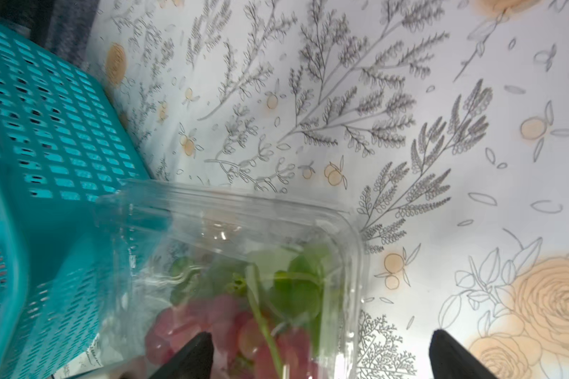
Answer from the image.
Laterally, the teal basket near 47,141 lies away from the gripper tips by 19.2 cm to the left.
The approach depth from the fingertips to the teal basket near 47,141 is about 10.6 cm.
Aiming the end effector at the teal basket near 47,141 requires, in the camera image, a move up.
